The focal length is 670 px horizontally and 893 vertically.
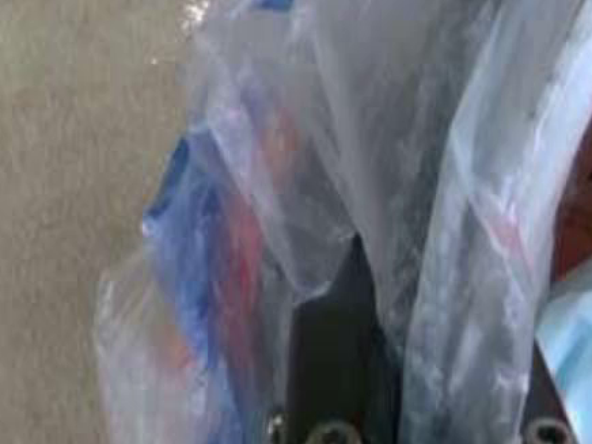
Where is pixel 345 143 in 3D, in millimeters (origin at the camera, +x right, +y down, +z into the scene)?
(9, -11, 126)

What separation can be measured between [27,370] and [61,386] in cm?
2.1

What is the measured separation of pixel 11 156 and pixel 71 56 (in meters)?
0.059

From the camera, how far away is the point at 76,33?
43.0 cm

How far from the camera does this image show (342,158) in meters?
0.127

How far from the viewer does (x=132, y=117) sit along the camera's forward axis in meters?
0.434

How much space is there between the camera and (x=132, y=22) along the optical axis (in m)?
0.439

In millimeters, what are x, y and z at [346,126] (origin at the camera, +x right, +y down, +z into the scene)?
(10, -13, 126)

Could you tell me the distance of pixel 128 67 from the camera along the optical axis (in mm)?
436

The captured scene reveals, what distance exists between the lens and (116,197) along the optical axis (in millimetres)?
426

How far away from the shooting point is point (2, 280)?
404 millimetres

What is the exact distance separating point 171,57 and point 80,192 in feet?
0.287

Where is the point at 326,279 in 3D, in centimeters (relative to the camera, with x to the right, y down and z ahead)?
(0.6, 0.8, 12.5)

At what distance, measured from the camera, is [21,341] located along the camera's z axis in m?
0.403

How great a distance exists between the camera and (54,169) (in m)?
0.418
